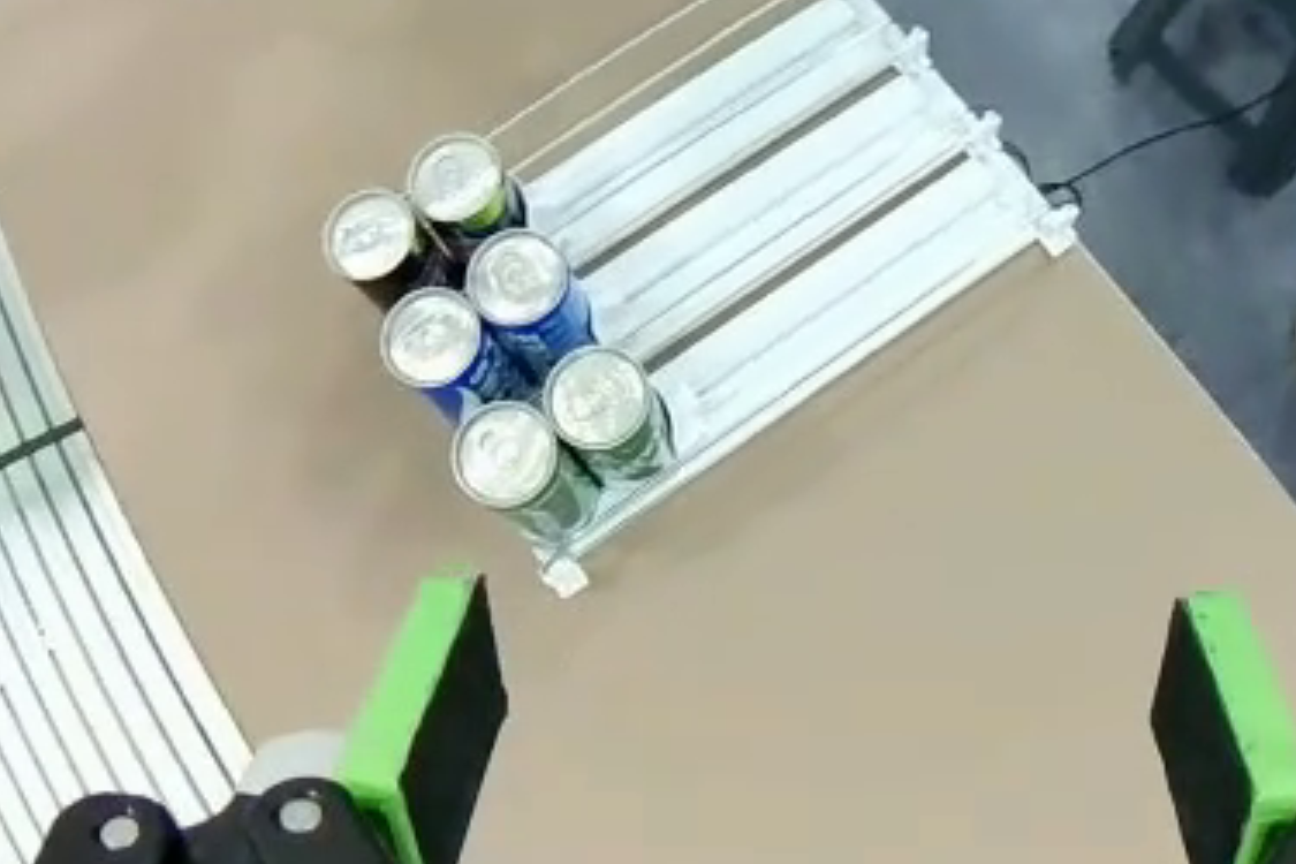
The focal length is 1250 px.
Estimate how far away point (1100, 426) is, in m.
0.73
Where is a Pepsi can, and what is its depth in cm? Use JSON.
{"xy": [520, 288], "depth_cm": 60.9}
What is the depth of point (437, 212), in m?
0.64
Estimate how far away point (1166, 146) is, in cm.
179.5
